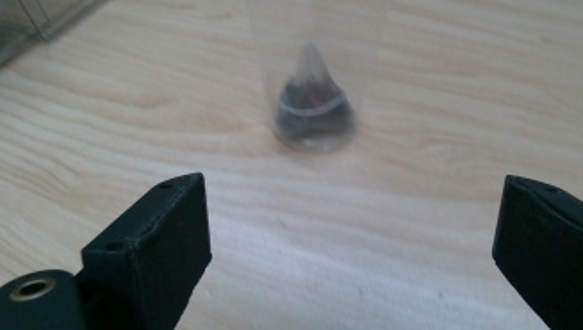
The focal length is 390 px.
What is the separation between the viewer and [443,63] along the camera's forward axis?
25.5 centimetres

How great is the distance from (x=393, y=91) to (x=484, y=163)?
0.232ft

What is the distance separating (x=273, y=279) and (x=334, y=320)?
30 millimetres

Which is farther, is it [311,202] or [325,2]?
[311,202]

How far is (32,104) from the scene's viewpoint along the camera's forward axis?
23.9 centimetres

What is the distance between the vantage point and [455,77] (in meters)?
0.246

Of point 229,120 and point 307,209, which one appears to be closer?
point 307,209

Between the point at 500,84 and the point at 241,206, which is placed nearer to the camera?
the point at 241,206

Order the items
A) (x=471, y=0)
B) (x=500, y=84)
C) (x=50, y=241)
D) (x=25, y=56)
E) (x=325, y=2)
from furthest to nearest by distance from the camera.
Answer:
(x=471, y=0) → (x=25, y=56) → (x=500, y=84) → (x=50, y=241) → (x=325, y=2)

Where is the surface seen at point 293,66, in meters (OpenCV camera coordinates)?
(0.001, -0.042, 0.168)

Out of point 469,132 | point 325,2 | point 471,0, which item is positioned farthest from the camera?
point 471,0

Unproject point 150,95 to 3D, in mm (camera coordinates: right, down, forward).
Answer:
(-84, -41, 242)

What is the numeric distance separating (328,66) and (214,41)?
136 mm

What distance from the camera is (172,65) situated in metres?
0.260

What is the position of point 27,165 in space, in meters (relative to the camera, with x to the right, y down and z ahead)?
(-0.135, 0.000, 0.209)

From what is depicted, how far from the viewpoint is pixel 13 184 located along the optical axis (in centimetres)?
20.1

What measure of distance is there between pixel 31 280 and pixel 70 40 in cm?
26.3

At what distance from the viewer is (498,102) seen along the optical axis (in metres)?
0.229

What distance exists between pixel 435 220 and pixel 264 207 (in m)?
0.081

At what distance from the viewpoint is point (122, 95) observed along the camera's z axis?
0.795 ft

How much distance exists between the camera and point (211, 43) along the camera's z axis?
27.5cm

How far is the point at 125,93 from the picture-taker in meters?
0.243

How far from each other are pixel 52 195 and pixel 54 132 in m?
0.045
